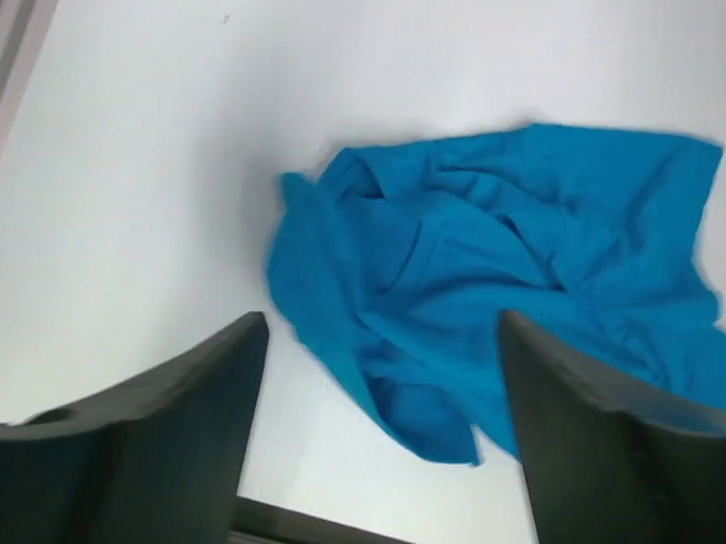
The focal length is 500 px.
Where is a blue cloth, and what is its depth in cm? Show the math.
Pixel: (560, 224)
Edge pixels: (290, 321), (696, 269)
Size in pixels = √((696 - 290)² + (321 - 269)²) = 409 px
Physical size ≈ 33.2 cm
Distance = focal length × physical size / size in pixels = 500 × 33.2 / 409 = 40.6 cm
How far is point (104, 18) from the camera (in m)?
0.343
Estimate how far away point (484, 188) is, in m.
0.379
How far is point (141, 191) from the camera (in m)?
0.352
